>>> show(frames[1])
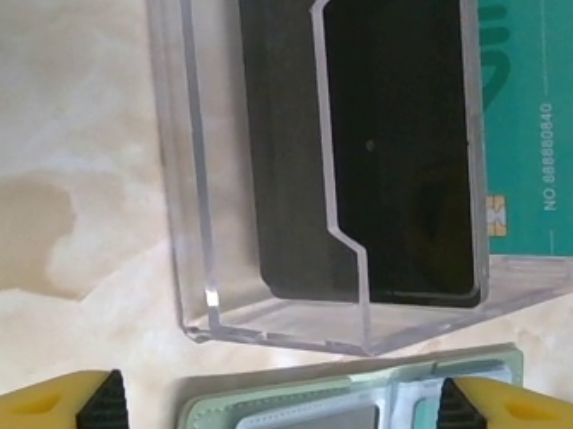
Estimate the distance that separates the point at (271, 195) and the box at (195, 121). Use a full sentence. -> The distance of the point at (271, 195) from the box at (195, 121) is about 0.026 metres.
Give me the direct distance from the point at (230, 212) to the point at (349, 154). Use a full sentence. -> The point at (230, 212) and the point at (349, 154) are 0.037 metres apart.
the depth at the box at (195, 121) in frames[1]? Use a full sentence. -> The box at (195, 121) in frames[1] is at a depth of 0.167 metres.
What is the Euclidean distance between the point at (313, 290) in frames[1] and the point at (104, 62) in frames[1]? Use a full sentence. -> The point at (313, 290) in frames[1] and the point at (104, 62) in frames[1] are 0.074 metres apart.
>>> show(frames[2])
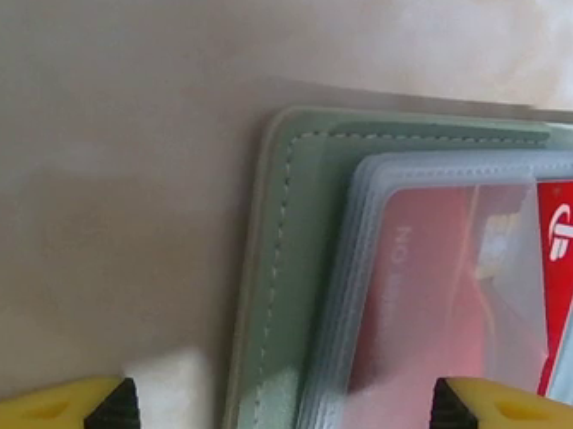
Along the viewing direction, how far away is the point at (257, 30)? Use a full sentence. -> The point at (257, 30) lies at roughly 0.085 metres from the camera.
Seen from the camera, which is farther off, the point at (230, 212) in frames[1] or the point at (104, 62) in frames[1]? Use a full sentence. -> When the point at (230, 212) in frames[1] and the point at (104, 62) in frames[1] are compared by camera distance, the farther is the point at (230, 212) in frames[1].
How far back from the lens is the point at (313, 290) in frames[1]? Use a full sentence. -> Measured from the camera, the point at (313, 290) in frames[1] is 0.169 metres away.
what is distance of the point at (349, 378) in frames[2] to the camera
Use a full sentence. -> Relative to the camera, the point at (349, 378) in frames[2] sits at a depth of 0.103 metres.
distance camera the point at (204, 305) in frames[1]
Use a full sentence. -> The point at (204, 305) in frames[1] appears at a camera distance of 0.173 metres.
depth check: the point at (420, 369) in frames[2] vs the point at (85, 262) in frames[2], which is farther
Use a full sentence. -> Seen from the camera, of the point at (420, 369) in frames[2] and the point at (85, 262) in frames[2] the further one is the point at (420, 369) in frames[2].
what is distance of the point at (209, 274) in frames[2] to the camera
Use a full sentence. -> From where the picture was taken, the point at (209, 274) in frames[2] is about 0.095 metres away.
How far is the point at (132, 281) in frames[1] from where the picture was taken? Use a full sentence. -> Measured from the camera, the point at (132, 281) in frames[1] is 0.160 metres away.
